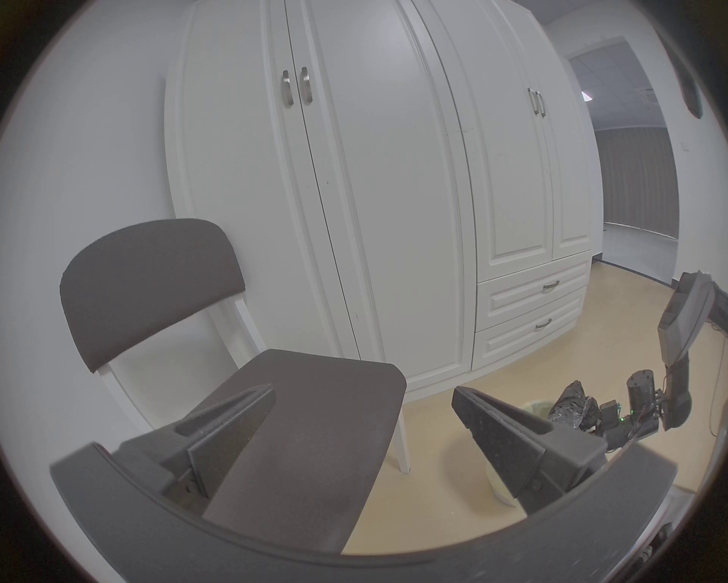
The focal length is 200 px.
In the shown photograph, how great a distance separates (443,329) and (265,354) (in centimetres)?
52.2

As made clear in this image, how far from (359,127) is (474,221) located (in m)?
0.391

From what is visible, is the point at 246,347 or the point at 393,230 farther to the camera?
the point at 246,347

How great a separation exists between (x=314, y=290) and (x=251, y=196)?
280 mm

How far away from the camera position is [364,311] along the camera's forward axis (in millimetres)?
537

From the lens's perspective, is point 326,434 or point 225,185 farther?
point 225,185

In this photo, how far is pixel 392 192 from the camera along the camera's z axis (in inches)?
17.38

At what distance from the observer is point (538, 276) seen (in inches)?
22.91

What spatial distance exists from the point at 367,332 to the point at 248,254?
385 millimetres

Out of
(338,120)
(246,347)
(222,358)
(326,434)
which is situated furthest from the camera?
(222,358)

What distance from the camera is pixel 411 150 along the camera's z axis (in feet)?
1.346

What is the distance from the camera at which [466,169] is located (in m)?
0.439

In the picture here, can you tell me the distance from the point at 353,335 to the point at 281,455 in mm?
379

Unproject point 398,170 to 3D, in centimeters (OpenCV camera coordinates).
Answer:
(8.3, -29.3, 42.5)

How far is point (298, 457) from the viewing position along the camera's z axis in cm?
19.6

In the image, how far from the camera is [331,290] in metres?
0.503

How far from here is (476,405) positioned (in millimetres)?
72

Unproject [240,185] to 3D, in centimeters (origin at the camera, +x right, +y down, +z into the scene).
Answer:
(-29.3, -25.4, 38.5)

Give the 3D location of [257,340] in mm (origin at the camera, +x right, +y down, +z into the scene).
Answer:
(-274, 124, 461)

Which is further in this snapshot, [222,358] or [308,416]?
[222,358]

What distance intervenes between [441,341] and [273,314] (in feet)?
1.714

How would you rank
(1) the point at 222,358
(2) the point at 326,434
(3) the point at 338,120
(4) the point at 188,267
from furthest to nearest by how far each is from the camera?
(1) the point at 222,358
(3) the point at 338,120
(4) the point at 188,267
(2) the point at 326,434

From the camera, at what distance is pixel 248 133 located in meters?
0.345
